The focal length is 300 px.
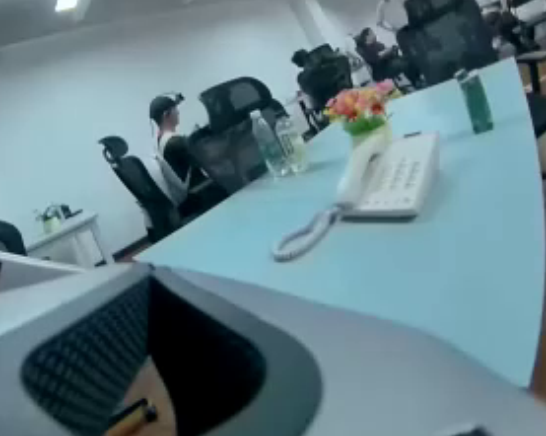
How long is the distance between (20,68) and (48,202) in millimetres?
1471

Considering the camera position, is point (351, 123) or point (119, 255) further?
point (119, 255)

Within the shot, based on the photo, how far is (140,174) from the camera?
1.834m

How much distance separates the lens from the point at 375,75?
4137 millimetres

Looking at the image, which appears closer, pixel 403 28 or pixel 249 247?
pixel 249 247

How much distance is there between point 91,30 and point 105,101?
0.900 metres

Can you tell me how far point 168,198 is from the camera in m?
1.960

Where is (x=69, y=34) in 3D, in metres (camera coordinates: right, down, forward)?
(-2.119, -1.911, 2.267)

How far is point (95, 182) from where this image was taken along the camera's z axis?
2.700 meters

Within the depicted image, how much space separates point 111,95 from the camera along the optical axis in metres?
2.687

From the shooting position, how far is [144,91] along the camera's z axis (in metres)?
2.937

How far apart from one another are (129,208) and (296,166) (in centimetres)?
254.3

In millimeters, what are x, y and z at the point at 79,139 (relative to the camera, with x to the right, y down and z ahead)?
(-1925, -711, 2528)

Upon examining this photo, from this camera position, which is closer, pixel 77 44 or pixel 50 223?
pixel 50 223

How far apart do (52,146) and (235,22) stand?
3111 millimetres

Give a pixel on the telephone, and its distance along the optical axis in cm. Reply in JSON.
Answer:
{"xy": [395, 172], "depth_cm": 57.0}

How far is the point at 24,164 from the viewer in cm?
219.8

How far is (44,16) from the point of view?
2018 millimetres
